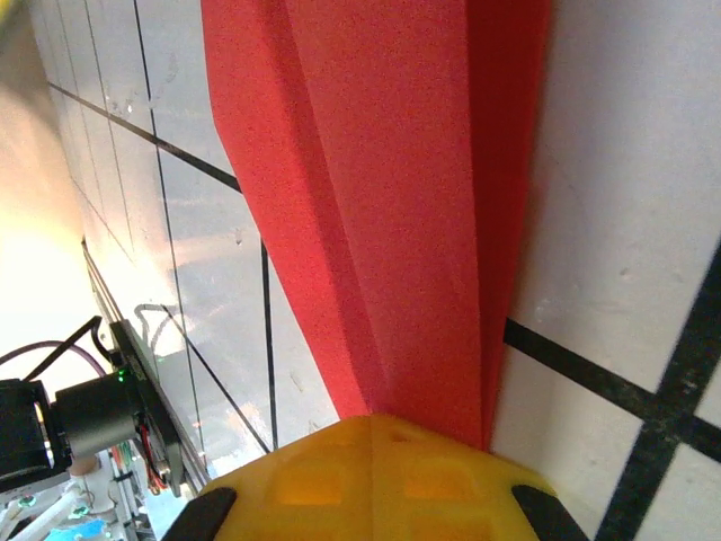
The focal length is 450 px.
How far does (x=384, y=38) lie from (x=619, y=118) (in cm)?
3.4

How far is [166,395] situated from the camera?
13.28 inches

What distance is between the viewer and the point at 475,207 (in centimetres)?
6.1

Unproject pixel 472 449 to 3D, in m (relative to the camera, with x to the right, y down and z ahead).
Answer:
(0.019, 0.029, 0.073)

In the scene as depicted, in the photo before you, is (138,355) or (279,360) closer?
(279,360)

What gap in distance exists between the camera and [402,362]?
8.1 centimetres

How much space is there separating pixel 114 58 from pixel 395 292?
0.21m

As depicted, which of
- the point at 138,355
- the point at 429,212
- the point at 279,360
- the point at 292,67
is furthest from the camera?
the point at 138,355

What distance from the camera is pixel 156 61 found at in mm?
164

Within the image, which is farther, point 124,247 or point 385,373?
point 124,247

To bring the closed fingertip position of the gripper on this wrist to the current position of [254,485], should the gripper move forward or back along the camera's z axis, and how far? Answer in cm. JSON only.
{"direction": "back", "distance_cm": 2.8}

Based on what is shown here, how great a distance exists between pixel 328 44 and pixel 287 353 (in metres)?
0.09

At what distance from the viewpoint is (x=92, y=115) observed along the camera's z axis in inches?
11.87

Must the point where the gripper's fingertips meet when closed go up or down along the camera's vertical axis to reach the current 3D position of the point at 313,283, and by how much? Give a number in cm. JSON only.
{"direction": "up", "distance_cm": 3.2}

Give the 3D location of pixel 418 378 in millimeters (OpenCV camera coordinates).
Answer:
(10, 18, 79)

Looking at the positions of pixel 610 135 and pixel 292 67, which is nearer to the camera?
pixel 610 135

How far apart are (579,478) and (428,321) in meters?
0.03

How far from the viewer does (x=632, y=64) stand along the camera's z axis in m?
0.04

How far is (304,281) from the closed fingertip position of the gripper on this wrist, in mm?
39

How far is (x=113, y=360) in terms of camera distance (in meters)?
0.45

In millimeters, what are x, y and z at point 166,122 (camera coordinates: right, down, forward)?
(-75, -59, 172)

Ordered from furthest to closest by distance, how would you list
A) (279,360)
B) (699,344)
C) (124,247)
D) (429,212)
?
(124,247) > (279,360) > (429,212) > (699,344)

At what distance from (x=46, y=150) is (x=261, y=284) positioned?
577mm

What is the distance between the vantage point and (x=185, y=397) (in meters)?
0.28

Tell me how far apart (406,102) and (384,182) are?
0.01 meters

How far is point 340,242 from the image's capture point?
0.09m

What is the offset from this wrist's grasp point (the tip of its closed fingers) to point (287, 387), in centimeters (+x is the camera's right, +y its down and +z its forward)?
(-2.4, 0.0, 4.3)
